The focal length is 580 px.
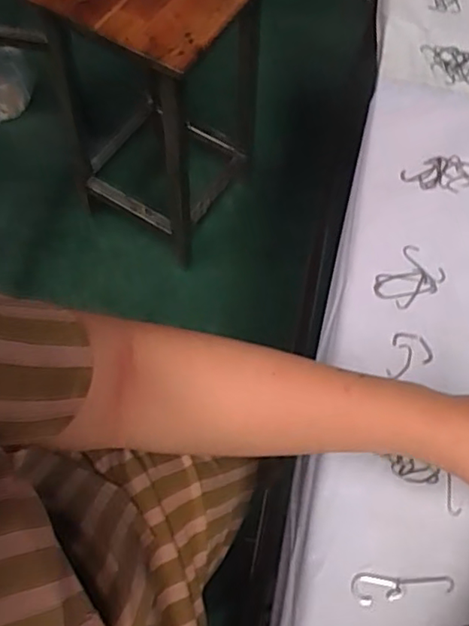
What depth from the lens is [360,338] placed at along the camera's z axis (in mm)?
514

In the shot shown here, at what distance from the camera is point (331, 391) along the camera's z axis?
1.212 feet

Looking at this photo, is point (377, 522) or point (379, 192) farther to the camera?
point (379, 192)

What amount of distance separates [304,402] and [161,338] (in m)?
0.097

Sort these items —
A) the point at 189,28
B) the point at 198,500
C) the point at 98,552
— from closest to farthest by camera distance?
the point at 98,552 < the point at 198,500 < the point at 189,28

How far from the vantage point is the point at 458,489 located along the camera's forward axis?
1.533 feet

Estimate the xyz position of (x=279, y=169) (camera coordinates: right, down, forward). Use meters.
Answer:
(0.102, -0.324, 1.294)

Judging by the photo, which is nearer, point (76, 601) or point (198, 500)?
point (76, 601)

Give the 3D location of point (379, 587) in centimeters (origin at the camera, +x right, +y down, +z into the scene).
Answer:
(10.3, 19.2, 44.2)

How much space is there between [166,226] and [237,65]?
15.35 inches

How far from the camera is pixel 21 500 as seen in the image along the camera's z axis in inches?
12.17

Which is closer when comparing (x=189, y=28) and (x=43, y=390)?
(x=43, y=390)

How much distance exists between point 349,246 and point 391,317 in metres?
0.075

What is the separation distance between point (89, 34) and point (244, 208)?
614 mm

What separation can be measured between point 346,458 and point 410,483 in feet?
0.170

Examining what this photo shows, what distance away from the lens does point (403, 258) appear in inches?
21.09

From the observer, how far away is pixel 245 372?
0.376 m

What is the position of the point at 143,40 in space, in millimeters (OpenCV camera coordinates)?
(-135, -404, 826)

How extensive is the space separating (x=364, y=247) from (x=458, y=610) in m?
0.286

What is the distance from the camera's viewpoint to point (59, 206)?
146.1cm

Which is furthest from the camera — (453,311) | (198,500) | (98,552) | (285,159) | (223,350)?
(285,159)

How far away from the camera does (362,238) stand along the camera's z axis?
53.8 centimetres

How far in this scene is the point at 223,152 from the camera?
4.502 feet
